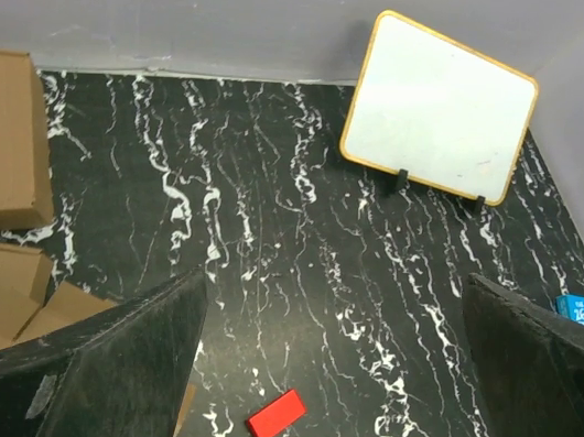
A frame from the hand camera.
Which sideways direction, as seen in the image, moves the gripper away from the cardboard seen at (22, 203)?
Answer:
right
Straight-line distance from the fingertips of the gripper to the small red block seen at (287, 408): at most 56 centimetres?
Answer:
yes
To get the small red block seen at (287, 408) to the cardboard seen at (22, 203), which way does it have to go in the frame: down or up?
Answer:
up
